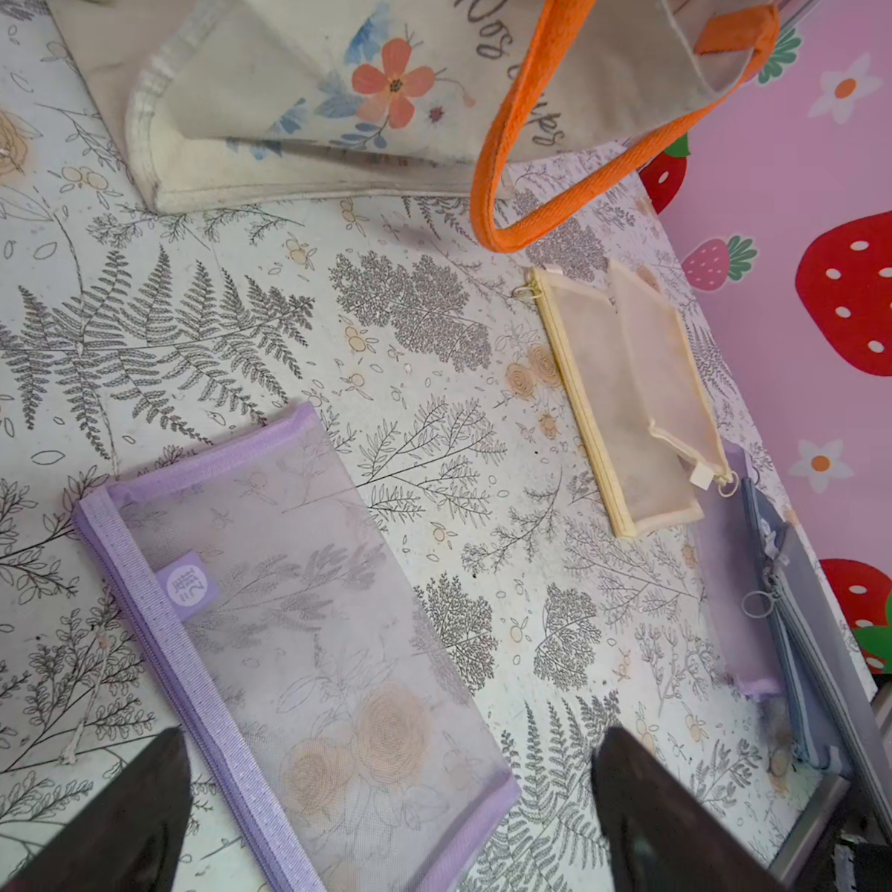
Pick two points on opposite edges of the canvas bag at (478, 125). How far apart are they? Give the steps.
Actual size ≈ 31.1 cm
Opposite edges: (107, 125), (690, 125)
Size in the image = 690 − 107 = 583 px
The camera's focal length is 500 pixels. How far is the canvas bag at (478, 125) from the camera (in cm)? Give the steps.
Depth = focal length × actual size ÷ size in the image = 500 × 31.1 ÷ 583 = 26.7 cm
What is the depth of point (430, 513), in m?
0.291
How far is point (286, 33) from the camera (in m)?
0.213
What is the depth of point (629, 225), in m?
0.605
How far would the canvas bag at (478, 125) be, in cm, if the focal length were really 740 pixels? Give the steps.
Depth = focal length × actual size ÷ size in the image = 740 × 31.1 ÷ 583 = 39.5 cm
